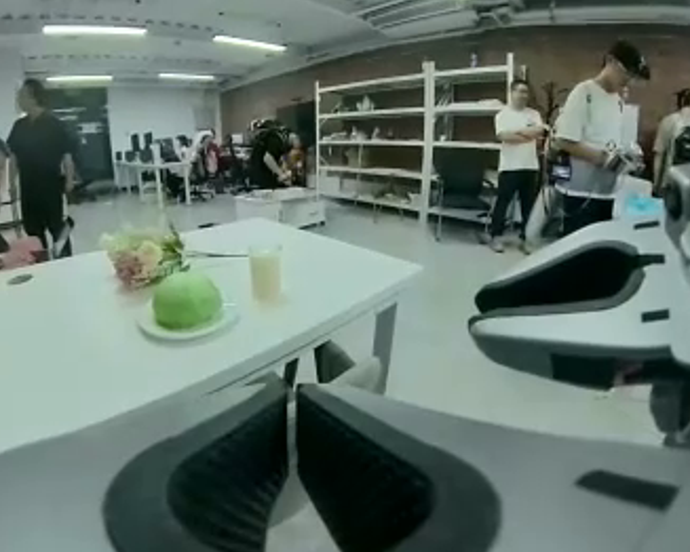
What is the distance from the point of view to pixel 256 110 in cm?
507.5

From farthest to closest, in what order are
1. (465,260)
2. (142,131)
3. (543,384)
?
(142,131), (465,260), (543,384)

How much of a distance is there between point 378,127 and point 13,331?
4739 millimetres

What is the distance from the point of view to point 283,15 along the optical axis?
3.452 meters

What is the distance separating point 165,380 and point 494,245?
3.338 meters

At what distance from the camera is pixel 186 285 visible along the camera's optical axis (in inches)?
15.92

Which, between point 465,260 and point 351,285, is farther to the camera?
point 465,260

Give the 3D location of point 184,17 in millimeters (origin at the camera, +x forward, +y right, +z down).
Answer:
(3129, -2112, -3566)

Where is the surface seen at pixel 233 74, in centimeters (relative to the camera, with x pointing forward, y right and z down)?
(470.7, -191.3, -359.8)

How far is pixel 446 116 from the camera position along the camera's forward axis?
3730mm

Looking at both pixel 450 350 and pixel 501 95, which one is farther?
pixel 501 95

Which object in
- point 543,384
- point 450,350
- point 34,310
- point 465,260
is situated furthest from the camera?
point 465,260

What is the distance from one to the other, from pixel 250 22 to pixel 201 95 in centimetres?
161.4

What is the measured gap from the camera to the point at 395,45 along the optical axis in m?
3.935

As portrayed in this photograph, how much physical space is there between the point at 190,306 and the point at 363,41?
17.124ft

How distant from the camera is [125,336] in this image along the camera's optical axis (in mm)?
383

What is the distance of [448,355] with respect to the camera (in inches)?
65.45

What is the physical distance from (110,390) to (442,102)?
440.7 centimetres

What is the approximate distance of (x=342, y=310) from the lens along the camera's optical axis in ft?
1.651

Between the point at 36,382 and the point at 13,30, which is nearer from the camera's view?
the point at 36,382

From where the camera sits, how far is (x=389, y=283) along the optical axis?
0.603 m

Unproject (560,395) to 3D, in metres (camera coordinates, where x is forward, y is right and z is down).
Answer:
(1.361, 0.995, 0.564)

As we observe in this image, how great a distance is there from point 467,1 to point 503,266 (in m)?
3.047
